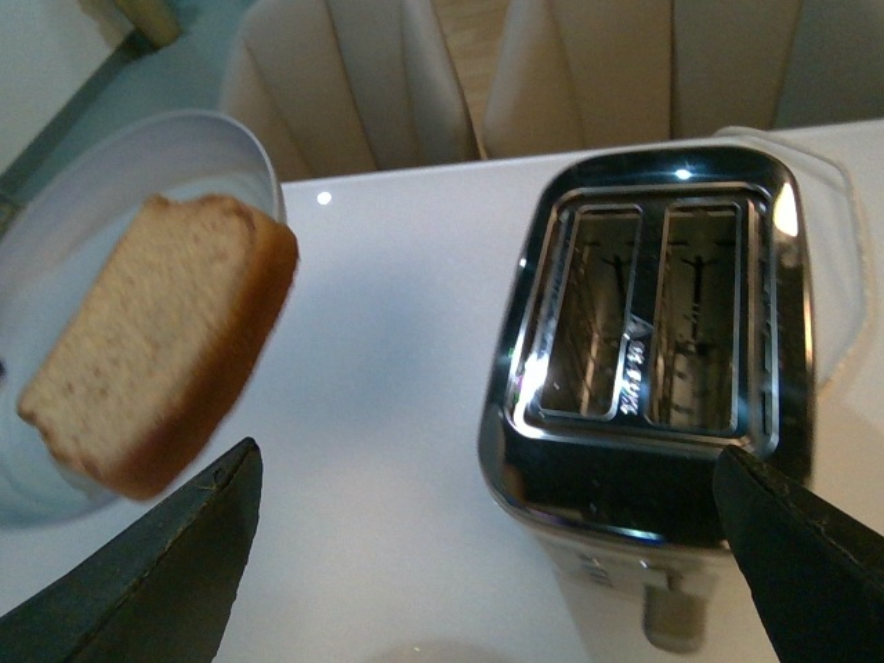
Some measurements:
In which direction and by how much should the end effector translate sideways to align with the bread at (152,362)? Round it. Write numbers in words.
ten centimetres left
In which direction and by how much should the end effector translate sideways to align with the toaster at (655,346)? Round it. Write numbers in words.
ten centimetres right
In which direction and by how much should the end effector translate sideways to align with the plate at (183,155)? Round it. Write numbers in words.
fifteen centimetres left
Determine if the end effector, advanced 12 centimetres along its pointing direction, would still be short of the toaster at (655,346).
yes
